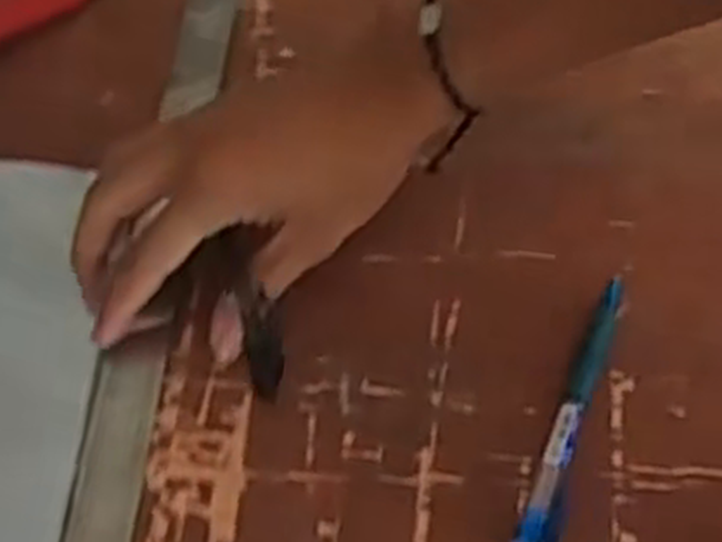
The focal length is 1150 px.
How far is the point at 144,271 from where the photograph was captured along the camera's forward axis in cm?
44.8

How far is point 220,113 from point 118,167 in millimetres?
46

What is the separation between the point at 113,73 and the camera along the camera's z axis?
554 millimetres

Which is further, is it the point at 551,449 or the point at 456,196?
the point at 456,196

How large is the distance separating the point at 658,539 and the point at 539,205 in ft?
0.500

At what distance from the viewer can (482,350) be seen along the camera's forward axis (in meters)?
0.462

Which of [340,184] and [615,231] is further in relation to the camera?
[615,231]

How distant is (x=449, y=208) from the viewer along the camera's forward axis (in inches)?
19.46

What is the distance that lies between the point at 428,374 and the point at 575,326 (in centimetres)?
6.4

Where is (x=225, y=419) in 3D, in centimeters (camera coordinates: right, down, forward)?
(-5.3, 5.8, 45.1)

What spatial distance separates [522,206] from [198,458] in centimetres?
17.3

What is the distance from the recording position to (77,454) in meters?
0.445

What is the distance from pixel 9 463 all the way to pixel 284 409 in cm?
10.9

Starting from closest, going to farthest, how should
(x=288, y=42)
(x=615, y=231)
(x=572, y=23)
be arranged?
(x=572, y=23) < (x=615, y=231) < (x=288, y=42)

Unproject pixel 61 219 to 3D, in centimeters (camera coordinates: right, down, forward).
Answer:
(-13.0, -2.2, 50.1)

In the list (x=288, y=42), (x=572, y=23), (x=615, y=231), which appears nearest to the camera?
(x=572, y=23)

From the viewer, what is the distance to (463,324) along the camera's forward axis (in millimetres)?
468

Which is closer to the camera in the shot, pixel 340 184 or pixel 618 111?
pixel 340 184

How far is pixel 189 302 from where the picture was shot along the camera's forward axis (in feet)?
1.597

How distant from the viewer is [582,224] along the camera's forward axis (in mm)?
493

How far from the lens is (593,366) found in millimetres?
436

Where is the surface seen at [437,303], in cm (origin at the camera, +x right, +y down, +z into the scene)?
(3.1, 1.3, 47.2)

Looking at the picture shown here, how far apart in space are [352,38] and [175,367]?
19.2 centimetres
